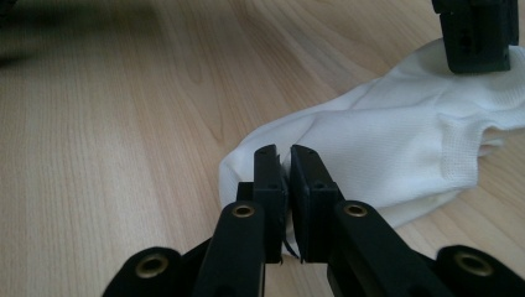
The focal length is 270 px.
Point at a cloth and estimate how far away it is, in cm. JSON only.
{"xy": [400, 136], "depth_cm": 11.0}
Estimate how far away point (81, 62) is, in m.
0.182
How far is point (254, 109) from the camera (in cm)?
17.2
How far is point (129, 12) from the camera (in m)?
0.211
